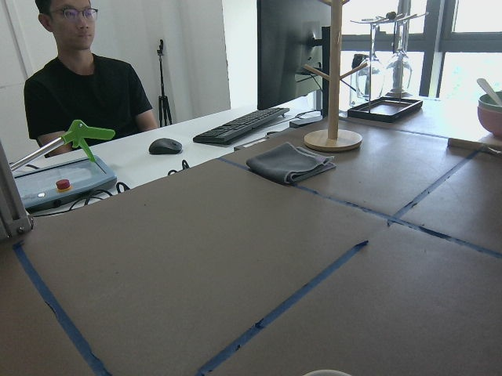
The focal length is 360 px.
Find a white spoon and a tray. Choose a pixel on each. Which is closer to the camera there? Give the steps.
White spoon: at (481, 81), depth ≈ 78.6 cm
Tray: at (386, 109), depth ≈ 102.5 cm
Compare the depths: 78.6 < 102.5
Closer to the camera: white spoon
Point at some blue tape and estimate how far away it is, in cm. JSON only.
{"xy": [68, 327], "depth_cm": 36.4}
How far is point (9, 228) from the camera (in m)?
0.51
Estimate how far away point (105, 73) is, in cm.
138.1
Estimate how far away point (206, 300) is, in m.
0.39
